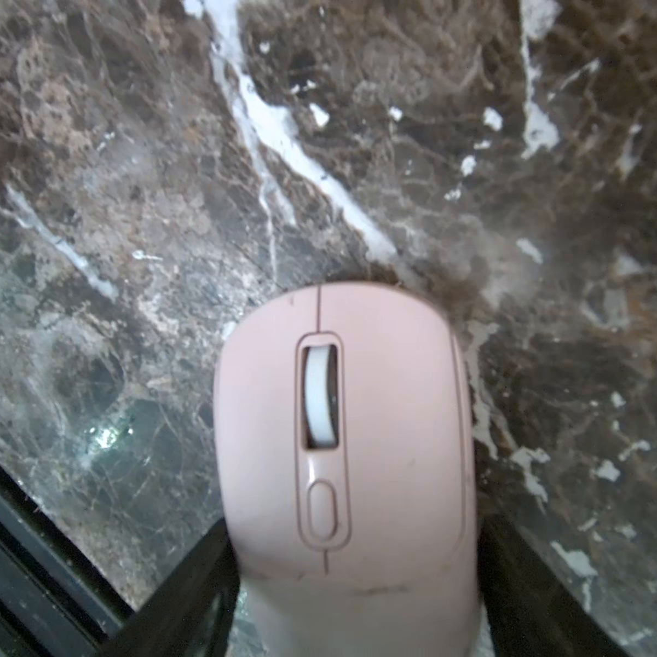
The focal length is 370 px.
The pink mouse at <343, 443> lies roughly 3.6 cm from the fingertips.
